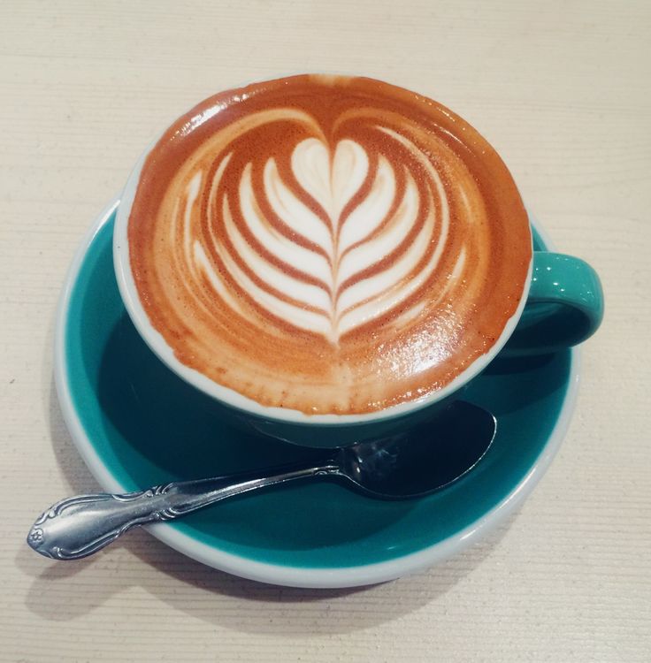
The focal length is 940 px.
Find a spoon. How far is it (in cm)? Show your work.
Location: (346, 464)
Edge pixels: (27, 535), (494, 432)
Size in the image = sqrt((494 - 27)**2 + (535 - 432)**2) = 478 px
Actual size ~ 13.6 cm
Depth = focal length * actual size / size in the image = 940 * 13.6 / 478 = 26.7 cm
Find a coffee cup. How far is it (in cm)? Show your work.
Location: (336, 259)
Edge pixels: (117, 220), (601, 305)
Size in the image = sqrt((601 - 117)**2 + (305 - 220)**2) = 491 px
Actual size ~ 13.4 cm
Depth = focal length * actual size / size in the image = 940 * 13.4 / 491 = 25.7 cm
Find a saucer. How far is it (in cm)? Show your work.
Location: (292, 515)
Edge pixels: (58, 395), (515, 508)
Size in the image = sqrt((515 - 58)**2 + (508 - 395)**2) = 471 px
Actual size ~ 13.4 cm
Depth = focal length * actual size / size in the image = 940 * 13.4 / 471 = 26.7 cm
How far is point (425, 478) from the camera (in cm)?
27.0
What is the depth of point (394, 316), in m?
0.249
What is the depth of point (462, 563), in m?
0.278
